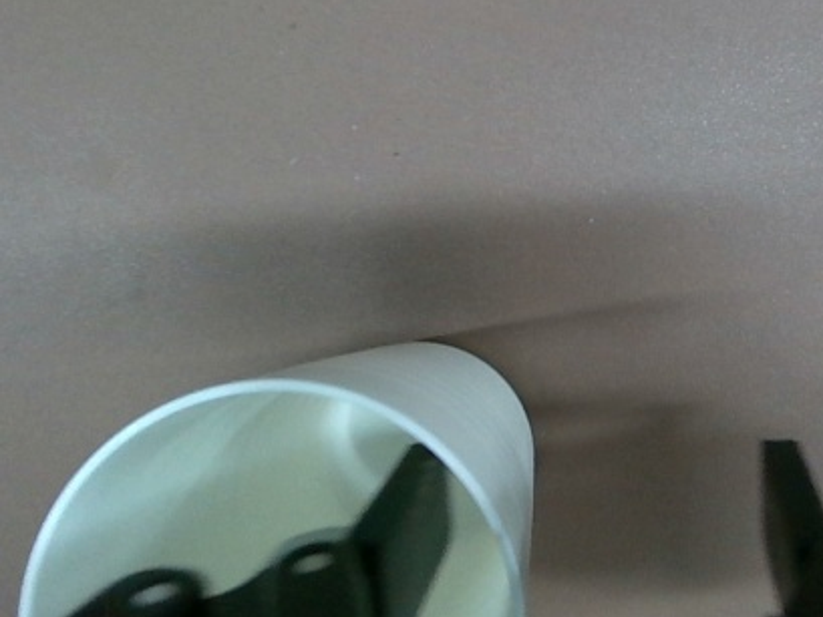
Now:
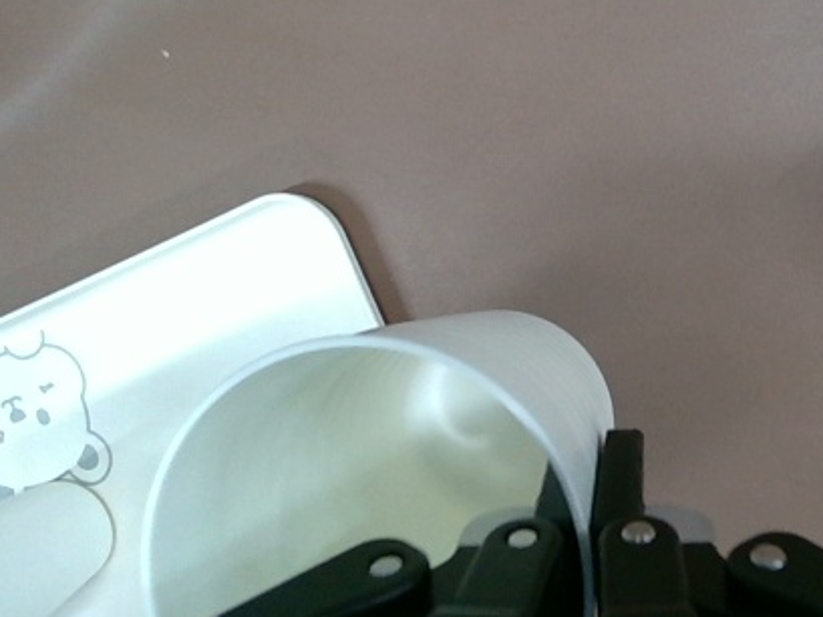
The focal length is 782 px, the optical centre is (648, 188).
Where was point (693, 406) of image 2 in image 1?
out of view
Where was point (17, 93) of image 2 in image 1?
out of view
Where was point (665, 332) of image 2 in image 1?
out of view
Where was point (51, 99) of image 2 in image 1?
out of view
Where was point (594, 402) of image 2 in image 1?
moved
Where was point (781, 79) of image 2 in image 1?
out of view
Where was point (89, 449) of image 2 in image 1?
out of view
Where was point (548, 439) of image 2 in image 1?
moved
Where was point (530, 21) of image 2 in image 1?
out of view
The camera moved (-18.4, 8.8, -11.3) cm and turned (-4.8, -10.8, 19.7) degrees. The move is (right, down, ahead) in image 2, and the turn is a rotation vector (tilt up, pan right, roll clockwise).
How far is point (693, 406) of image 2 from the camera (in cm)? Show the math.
Match in image 1: out of view, so can't triangulate
Depth ~ 36.1 cm
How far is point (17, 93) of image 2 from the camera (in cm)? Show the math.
Match in image 1: out of view, so can't triangulate
Depth ~ 40.8 cm
